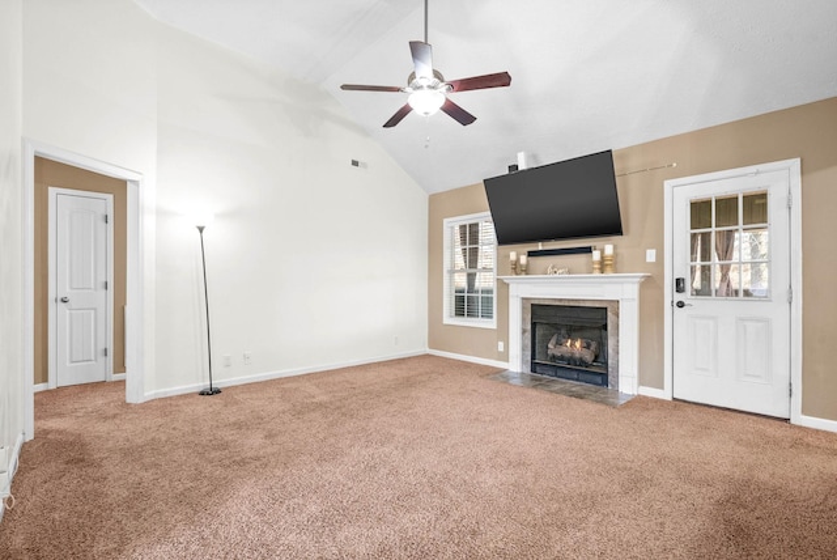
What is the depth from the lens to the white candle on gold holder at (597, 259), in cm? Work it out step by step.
Edge pixels: (596, 248), (597, 274)
Actual span parallel to the image plane ~ 27.2 cm
Span in pixels = sqrt((597 - 596)**2 + (274 - 248)**2) = 26 px
Focal length ~ 410 px
Depth = focal length * actual span / span in pixels = 410 * 27.2 / 26 = 428.9 cm
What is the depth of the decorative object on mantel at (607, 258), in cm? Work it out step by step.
Edge pixels: (608, 244), (608, 273)
Actual span parallel to the image plane ~ 31.6 cm
Span in pixels = 273 - 244 = 29 px
Depth = focal length * actual span / span in pixels = 410 * 31.6 / 29 = 446.8 cm
